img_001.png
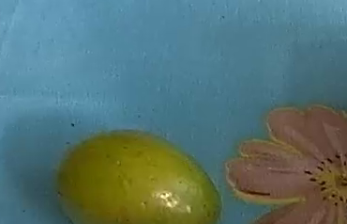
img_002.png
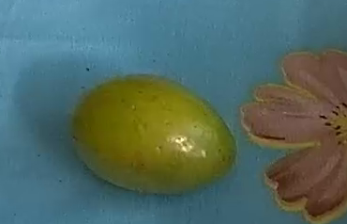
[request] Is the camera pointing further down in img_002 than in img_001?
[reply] yes
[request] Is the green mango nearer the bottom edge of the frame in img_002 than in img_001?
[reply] no
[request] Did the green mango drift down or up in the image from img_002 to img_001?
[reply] down
